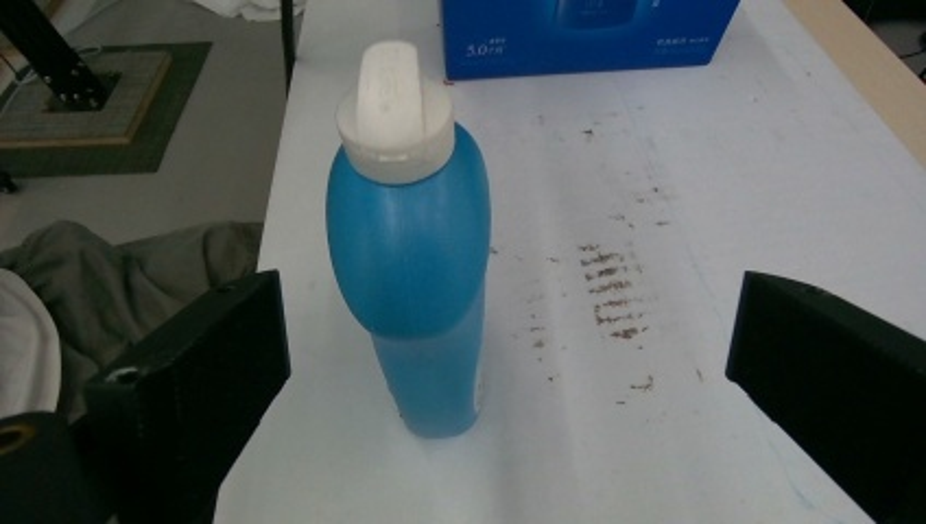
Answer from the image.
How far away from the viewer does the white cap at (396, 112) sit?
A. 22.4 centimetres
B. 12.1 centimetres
B
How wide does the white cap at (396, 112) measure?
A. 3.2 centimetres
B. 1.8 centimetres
A
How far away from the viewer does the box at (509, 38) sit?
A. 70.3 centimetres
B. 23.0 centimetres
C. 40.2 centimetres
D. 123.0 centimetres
C
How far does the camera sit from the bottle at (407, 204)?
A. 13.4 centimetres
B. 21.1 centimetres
A
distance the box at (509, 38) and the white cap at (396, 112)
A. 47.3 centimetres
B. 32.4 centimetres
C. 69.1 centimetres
B
